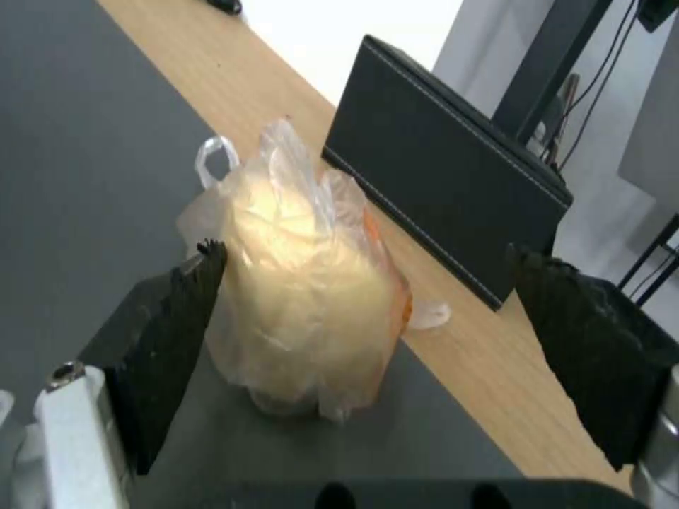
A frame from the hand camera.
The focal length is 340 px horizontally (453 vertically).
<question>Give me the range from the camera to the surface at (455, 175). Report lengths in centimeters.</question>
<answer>29 cm</answer>
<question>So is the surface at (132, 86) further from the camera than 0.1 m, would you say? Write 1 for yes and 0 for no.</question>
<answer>1</answer>
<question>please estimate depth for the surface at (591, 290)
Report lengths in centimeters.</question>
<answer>9 cm</answer>
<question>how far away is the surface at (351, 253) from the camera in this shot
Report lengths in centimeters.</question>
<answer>12 cm</answer>
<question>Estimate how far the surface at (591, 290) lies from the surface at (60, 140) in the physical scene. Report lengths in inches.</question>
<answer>9 in</answer>
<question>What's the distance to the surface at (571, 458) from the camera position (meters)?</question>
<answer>0.23 m</answer>
